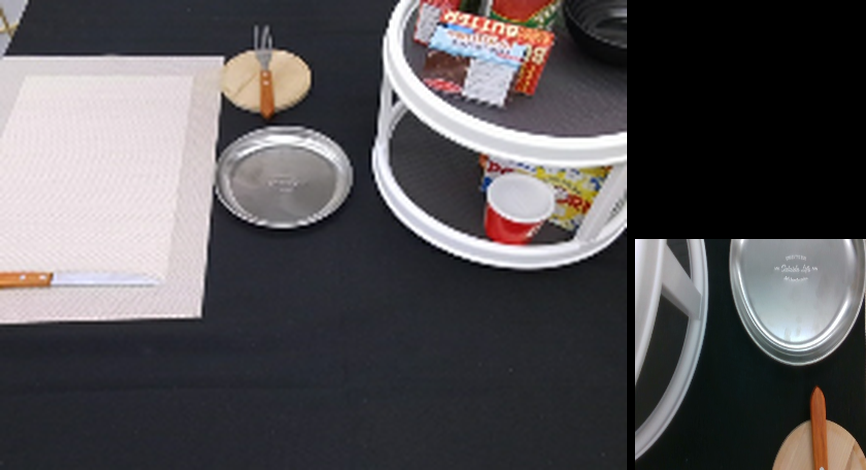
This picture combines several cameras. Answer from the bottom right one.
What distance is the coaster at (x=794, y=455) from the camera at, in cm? 30.9 cm
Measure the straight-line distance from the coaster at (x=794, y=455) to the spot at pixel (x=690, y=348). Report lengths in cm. 15.1 cm
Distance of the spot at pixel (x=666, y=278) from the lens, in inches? 7.0 in
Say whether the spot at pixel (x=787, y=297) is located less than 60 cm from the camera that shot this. yep
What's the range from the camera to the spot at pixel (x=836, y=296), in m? 0.319 m
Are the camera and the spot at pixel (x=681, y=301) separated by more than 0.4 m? nope
